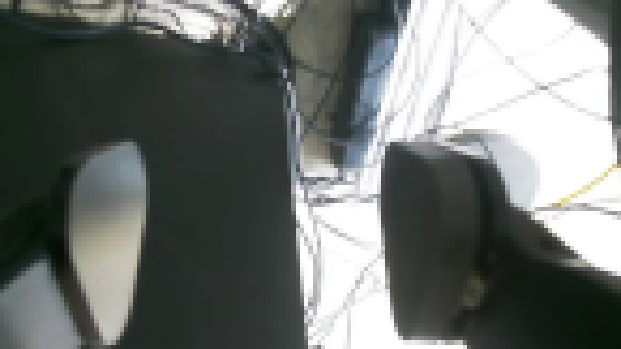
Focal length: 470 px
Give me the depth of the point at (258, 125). about 18.3 in
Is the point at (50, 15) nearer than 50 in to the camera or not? yes
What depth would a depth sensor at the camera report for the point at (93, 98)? about 17.1 in
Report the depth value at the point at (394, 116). about 26.6 in
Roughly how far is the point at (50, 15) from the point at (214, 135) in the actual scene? about 12.3 in
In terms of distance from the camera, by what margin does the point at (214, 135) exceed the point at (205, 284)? about 5.7 in
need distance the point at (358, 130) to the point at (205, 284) about 16.5 in
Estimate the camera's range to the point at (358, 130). about 26.1 in
